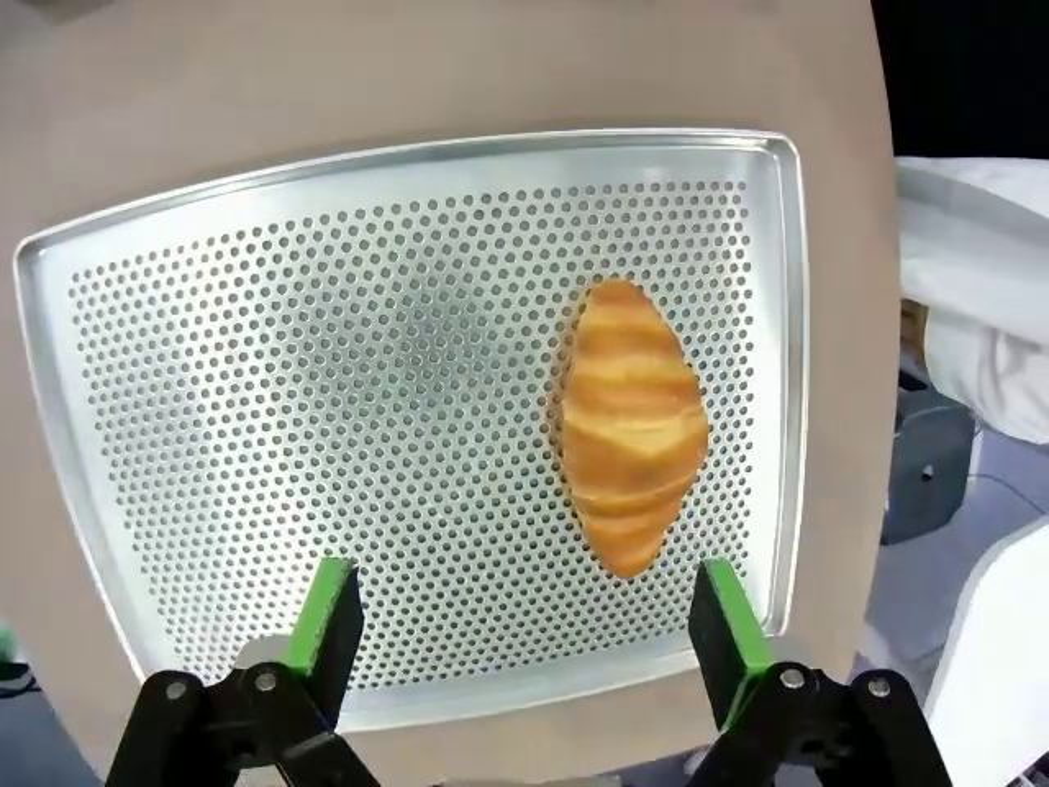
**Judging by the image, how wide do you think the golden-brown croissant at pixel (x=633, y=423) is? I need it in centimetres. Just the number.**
6.8

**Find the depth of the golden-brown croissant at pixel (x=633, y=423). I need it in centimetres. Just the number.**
24.6

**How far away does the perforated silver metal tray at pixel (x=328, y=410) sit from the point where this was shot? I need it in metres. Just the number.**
0.270

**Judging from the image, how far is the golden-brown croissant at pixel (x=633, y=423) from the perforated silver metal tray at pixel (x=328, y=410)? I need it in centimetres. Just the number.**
14.0

